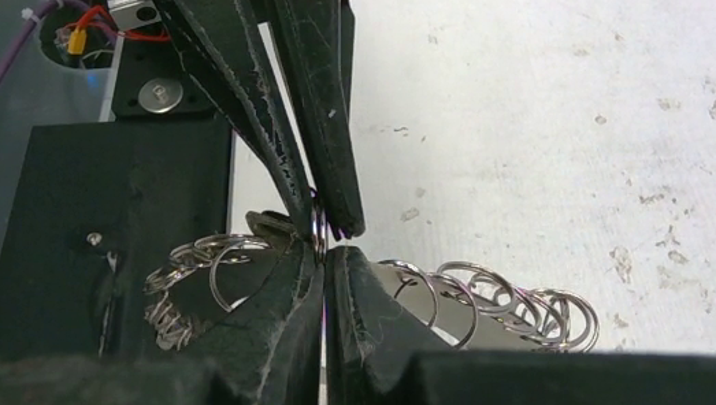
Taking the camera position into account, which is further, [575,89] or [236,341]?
[575,89]

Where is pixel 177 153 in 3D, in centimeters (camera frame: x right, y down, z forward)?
(-11.6, -3.1, 37.8)

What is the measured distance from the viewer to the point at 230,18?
125 mm

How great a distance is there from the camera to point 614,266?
0.344m

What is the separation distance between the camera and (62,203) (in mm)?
360

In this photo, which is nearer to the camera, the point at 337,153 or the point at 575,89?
the point at 337,153

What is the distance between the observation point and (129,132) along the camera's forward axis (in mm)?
386

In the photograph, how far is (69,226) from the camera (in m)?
0.353

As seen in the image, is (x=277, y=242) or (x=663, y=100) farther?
(x=663, y=100)

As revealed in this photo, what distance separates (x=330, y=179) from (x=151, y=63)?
1.038 ft

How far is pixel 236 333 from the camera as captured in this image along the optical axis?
87 mm

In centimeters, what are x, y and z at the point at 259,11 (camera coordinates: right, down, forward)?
(-2.4, -4.6, 14.2)

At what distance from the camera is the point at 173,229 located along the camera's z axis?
354mm

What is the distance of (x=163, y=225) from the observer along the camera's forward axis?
0.355 m

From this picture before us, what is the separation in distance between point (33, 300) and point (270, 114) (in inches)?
10.60

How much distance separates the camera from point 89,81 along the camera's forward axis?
0.410 m

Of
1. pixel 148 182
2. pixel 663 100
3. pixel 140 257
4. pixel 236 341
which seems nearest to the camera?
pixel 236 341

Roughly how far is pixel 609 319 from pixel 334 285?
0.253 meters

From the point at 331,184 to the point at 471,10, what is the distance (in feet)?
1.123

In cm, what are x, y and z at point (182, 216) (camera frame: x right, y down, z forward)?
(-10.6, 0.9, 35.7)

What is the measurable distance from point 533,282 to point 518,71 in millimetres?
154

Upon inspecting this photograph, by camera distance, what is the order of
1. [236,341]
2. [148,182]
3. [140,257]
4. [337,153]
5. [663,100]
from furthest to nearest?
[663,100] → [148,182] → [140,257] → [337,153] → [236,341]
